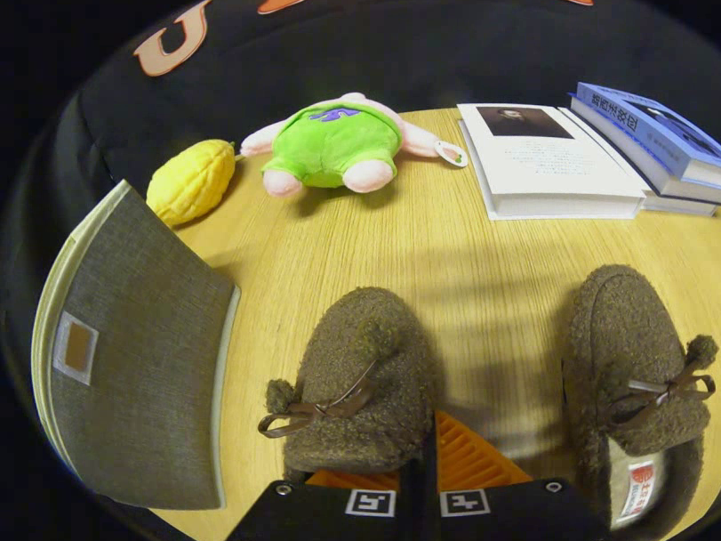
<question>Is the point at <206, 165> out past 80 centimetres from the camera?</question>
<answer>No</answer>
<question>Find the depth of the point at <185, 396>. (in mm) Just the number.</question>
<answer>181</answer>
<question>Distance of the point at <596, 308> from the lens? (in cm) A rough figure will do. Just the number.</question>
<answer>12</answer>
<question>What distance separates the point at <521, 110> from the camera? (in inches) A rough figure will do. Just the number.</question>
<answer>13</answer>
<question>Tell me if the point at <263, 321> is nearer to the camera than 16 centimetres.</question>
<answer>No</answer>
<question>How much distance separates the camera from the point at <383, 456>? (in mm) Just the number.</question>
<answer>85</answer>
